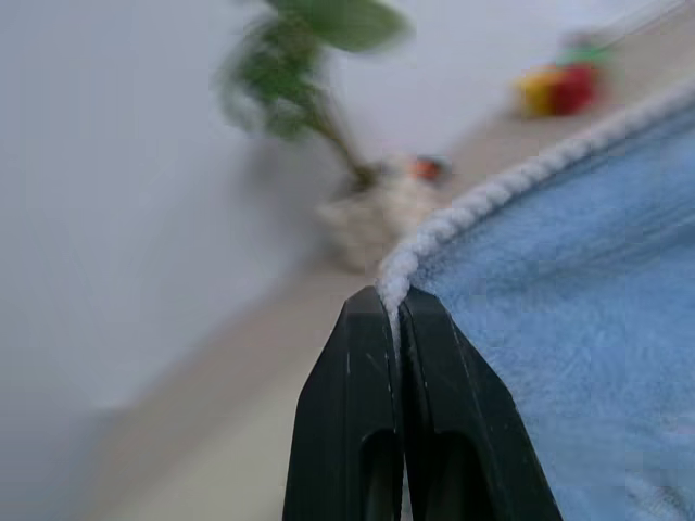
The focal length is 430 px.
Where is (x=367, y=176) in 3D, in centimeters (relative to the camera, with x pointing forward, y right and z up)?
(45.8, 2.1, 9.2)

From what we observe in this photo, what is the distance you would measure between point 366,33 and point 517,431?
0.36m

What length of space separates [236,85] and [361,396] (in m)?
0.37

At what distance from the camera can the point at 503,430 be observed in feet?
0.20

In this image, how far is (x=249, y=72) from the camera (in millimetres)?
368

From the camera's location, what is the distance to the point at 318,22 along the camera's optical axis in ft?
1.12

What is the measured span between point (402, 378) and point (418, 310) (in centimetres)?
1.3

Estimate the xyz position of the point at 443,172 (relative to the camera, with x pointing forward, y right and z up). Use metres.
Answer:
(0.541, 0.121, 0.115)

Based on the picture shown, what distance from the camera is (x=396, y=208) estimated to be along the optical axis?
1.394 feet

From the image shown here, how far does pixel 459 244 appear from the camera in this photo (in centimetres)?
9.3

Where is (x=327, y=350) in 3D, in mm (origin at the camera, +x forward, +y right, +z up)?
(75, -4, -15)

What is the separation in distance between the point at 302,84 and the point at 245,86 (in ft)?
0.17

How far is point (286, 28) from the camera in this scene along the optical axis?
1.145 ft

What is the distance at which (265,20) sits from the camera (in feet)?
1.15

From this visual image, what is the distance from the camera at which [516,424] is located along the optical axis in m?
0.06

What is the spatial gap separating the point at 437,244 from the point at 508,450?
4.5cm

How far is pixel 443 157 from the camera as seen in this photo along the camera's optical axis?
1.882ft
